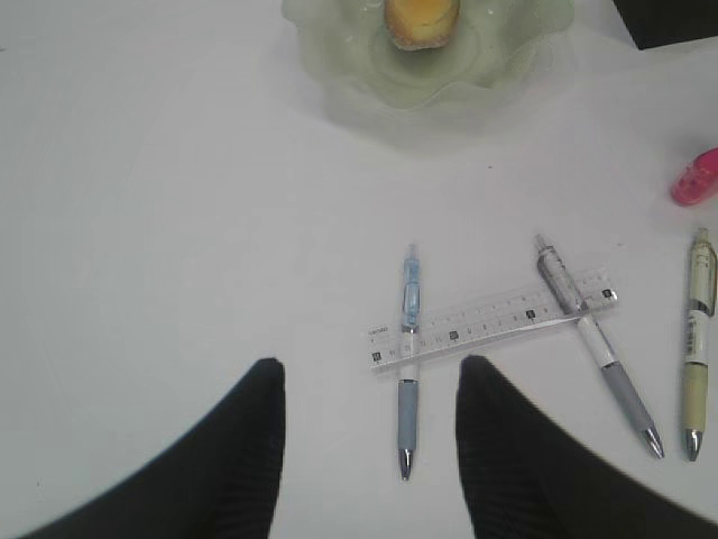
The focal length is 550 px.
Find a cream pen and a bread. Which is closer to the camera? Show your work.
Cream pen: at (698, 337), depth ≈ 33.2 cm
Bread: at (420, 21), depth ≈ 40.8 cm
Compare the depths: 33.2 < 40.8
Closer: cream pen
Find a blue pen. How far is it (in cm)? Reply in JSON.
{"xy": [408, 348], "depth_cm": 34.4}
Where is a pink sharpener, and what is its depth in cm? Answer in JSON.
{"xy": [696, 179], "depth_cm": 36.1}
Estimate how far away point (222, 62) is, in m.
0.491
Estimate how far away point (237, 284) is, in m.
0.389
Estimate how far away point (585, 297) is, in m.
0.349
